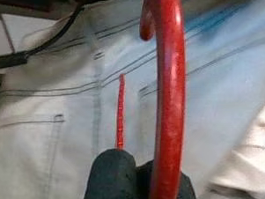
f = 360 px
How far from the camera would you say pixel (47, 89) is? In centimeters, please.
39.3 cm
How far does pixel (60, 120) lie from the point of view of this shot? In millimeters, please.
373 mm
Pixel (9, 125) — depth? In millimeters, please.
390 mm
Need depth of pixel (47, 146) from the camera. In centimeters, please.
36.6 cm
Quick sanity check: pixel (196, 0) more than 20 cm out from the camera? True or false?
true
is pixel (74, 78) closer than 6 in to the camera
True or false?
false
